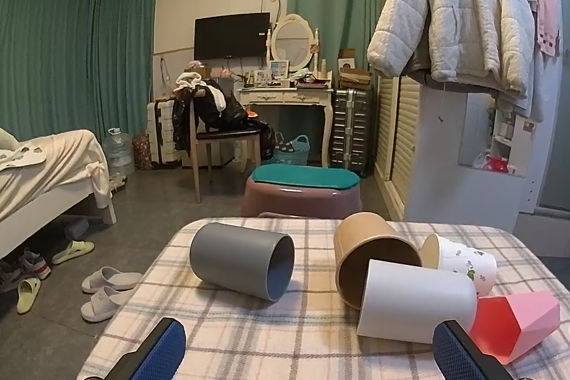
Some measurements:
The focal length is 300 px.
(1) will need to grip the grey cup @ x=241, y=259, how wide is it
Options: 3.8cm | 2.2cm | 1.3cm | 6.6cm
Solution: 6.6cm
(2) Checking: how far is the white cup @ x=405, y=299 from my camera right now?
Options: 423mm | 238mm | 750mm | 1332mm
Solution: 238mm
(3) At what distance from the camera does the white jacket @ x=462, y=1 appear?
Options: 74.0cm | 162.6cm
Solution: 74.0cm
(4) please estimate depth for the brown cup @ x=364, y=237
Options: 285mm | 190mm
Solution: 285mm
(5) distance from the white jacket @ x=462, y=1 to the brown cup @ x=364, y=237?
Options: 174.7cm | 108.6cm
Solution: 108.6cm
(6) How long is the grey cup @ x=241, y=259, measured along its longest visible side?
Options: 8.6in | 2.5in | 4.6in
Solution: 4.6in
